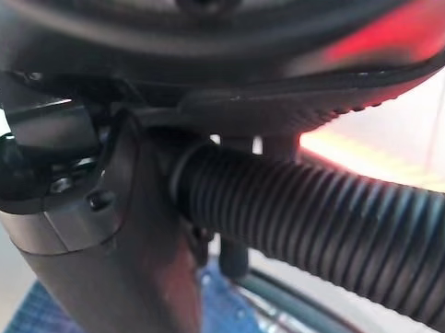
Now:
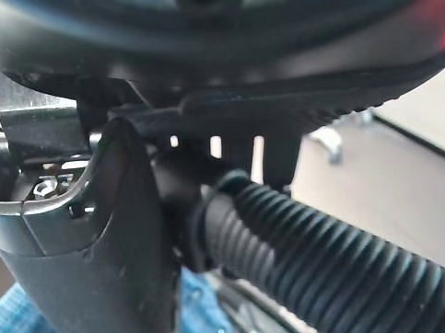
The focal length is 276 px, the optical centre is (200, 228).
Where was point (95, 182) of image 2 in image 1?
moved
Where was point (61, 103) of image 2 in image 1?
moved
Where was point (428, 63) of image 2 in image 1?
on the gripper
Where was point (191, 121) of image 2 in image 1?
on the gripper
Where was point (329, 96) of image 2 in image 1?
on the gripper
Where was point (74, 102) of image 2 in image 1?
moved
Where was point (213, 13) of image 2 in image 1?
on the gripper
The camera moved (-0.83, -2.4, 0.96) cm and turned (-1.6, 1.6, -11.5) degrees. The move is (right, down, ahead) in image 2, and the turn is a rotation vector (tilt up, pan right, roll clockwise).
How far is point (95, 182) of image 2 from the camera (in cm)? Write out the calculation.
In image 1: it moved, so can't triangulate
Estimated depth: about 5.5 cm
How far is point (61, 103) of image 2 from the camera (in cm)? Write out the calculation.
In image 1: it moved, so can't triangulate
Estimated depth: about 5.5 cm
